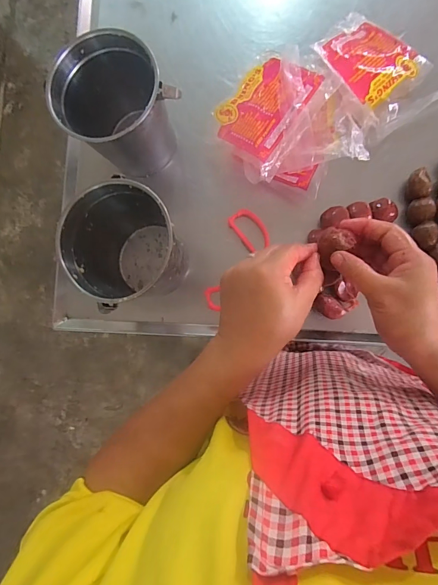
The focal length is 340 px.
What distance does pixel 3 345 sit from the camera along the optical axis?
1362 mm

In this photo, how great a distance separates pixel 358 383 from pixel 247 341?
120 mm

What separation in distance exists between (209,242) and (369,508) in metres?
0.378

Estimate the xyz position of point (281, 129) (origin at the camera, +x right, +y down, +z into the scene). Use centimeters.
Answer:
(7.8, -20.3, 42.4)

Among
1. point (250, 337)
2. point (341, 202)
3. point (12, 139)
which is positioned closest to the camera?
point (250, 337)

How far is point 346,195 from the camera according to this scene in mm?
472

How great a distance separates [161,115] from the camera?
1.422 feet

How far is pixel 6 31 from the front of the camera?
1487mm

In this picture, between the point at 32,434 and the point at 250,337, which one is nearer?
the point at 250,337

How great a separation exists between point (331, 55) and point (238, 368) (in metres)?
0.410

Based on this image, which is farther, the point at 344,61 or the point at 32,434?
the point at 32,434

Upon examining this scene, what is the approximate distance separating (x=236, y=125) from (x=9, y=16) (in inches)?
68.50

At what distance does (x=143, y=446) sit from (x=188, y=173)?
1.263ft

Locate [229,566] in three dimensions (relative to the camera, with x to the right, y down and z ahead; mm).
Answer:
(5, 132, 164)

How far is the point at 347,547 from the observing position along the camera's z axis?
17.0 centimetres

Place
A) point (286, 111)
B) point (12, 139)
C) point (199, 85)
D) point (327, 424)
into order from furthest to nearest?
point (12, 139) → point (199, 85) → point (286, 111) → point (327, 424)

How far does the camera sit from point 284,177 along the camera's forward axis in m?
0.454

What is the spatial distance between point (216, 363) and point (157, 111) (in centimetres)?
32.4

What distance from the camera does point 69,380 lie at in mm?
1337

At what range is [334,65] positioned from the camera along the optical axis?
0.430 m

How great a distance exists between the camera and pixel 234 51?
520 millimetres

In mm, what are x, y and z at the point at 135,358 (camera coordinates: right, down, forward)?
(-319, 251, 1295)
